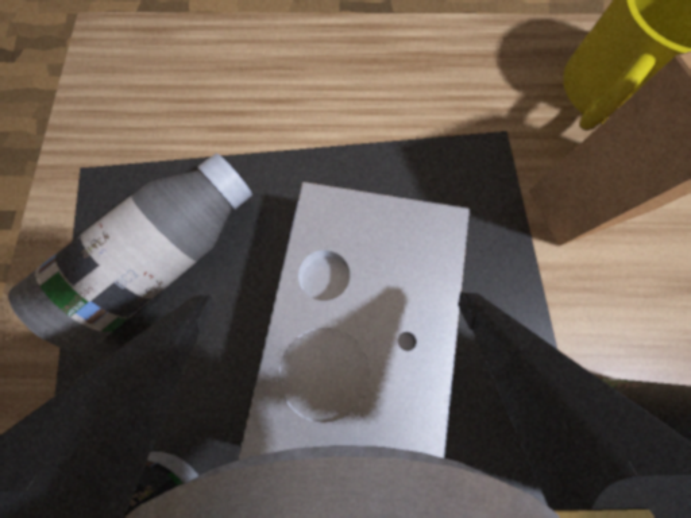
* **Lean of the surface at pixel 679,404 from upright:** 0 deg
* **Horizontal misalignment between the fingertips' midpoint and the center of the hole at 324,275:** 0.7 inches
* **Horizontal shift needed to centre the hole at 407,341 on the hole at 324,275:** 2.0 inches
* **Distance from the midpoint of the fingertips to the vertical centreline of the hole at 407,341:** 1.4 inches
